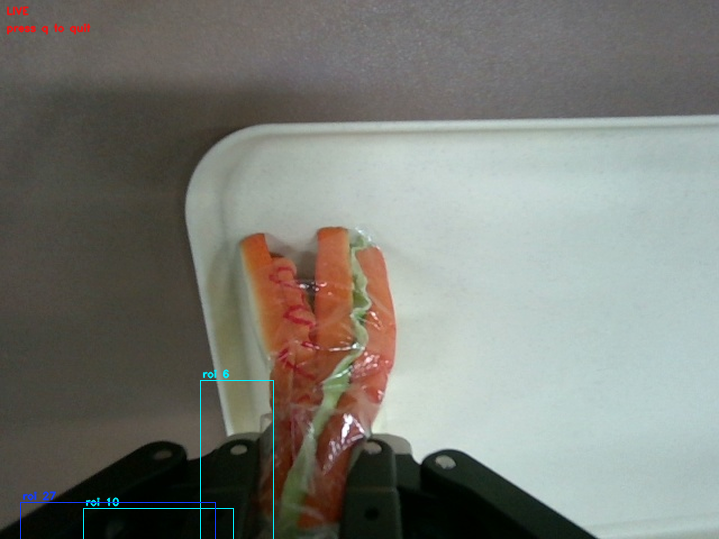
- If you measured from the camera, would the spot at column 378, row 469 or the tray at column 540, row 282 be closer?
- The spot at column 378, row 469.
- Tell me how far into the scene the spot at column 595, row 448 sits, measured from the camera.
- 9.9 in.
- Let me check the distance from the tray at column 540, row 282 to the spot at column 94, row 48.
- 7.9 in.
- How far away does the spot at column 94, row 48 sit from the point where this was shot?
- 5.9 in.
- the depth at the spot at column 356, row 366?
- 5.2 in.
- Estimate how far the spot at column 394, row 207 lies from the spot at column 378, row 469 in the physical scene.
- 4.2 in.
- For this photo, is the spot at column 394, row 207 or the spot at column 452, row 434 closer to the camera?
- The spot at column 394, row 207.
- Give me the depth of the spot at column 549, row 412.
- 9.3 in.
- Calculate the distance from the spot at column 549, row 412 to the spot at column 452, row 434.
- 2.2 in.
